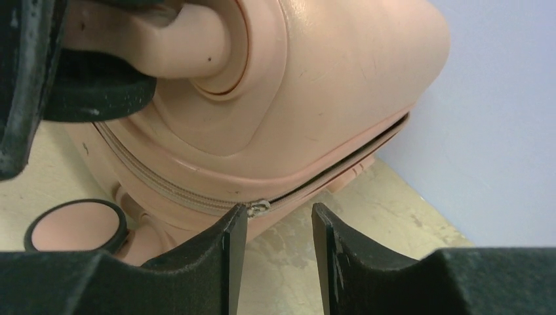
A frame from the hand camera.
Q: Is the zip at pixel (x=201, y=203) less than 10 cm from the gripper's fingertips? Answer yes or no.
A: yes
